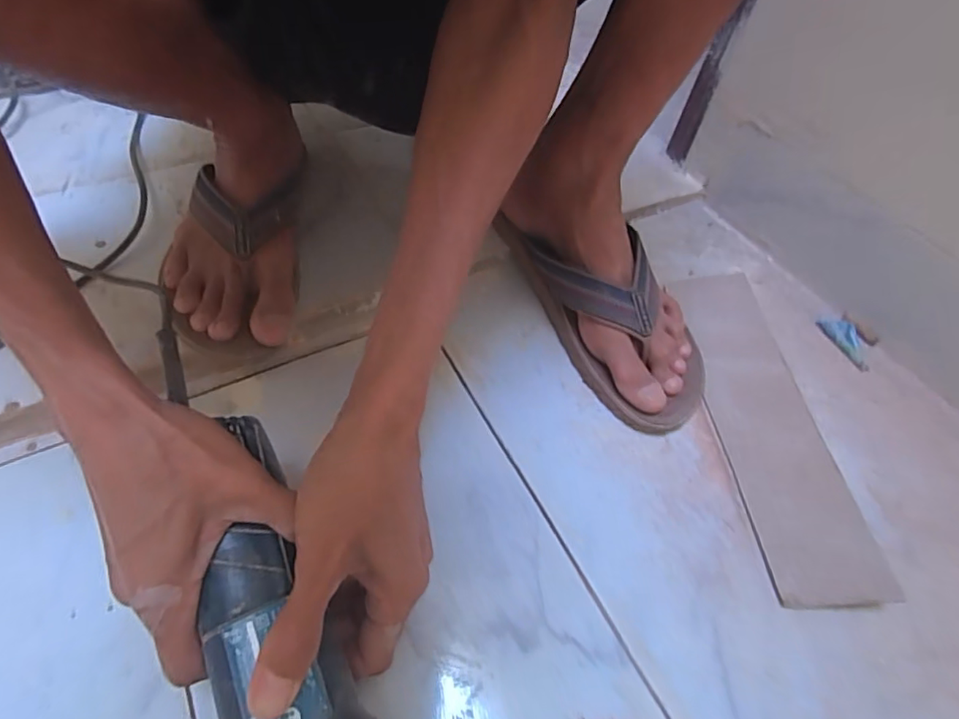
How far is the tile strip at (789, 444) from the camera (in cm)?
45.2
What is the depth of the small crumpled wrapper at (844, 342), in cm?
50.7
